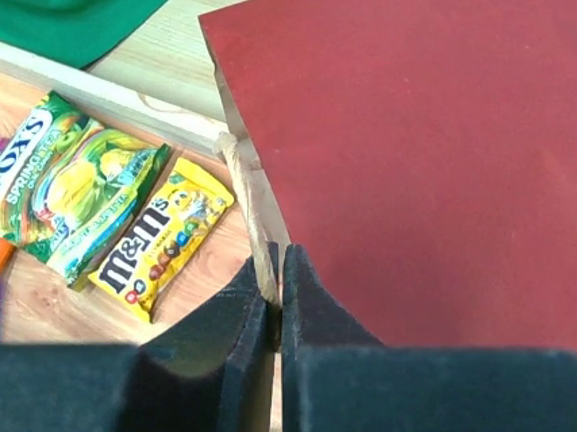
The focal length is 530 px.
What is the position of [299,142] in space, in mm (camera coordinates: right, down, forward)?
(4, -30, 212)

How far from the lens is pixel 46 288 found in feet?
1.464

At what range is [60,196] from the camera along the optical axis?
0.431m

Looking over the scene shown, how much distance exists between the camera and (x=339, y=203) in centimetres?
19.6

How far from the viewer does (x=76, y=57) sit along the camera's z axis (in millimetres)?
493

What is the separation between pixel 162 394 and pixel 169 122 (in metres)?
0.382

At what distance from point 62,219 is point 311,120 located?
28.9 centimetres

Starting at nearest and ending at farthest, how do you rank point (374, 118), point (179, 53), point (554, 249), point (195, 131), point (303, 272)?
point (303, 272), point (554, 249), point (374, 118), point (195, 131), point (179, 53)

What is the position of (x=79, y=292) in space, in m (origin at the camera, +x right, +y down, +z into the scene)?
(-0.171, 0.062, 0.437)

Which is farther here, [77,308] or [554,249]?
[77,308]

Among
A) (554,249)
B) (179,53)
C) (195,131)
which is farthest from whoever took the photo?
(179,53)

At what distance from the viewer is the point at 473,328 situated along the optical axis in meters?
0.171

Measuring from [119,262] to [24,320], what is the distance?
106 millimetres

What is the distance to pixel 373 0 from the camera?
0.255 metres

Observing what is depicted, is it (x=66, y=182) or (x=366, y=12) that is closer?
(x=366, y=12)

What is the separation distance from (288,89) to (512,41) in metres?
0.106

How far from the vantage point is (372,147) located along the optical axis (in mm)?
208

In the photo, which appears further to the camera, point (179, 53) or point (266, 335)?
point (179, 53)

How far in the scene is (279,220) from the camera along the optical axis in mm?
189

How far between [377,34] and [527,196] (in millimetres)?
104

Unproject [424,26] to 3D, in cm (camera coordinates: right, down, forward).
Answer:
(6.5, -9.0, 24.2)

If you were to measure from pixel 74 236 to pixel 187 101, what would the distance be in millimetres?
148

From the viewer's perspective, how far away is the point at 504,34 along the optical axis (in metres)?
0.236
